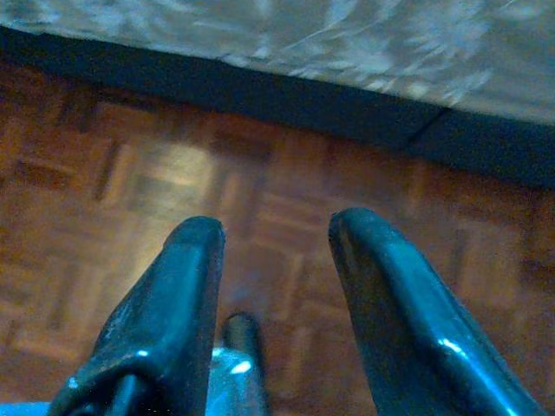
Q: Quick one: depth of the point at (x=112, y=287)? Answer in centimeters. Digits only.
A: 68.4
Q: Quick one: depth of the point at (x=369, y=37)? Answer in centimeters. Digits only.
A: 45.5
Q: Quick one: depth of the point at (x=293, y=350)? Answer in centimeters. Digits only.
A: 68.0
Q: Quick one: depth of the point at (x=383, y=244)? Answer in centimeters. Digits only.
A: 7.3
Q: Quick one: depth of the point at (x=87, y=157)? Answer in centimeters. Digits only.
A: 72.1
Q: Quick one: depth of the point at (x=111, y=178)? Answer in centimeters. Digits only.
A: 71.2
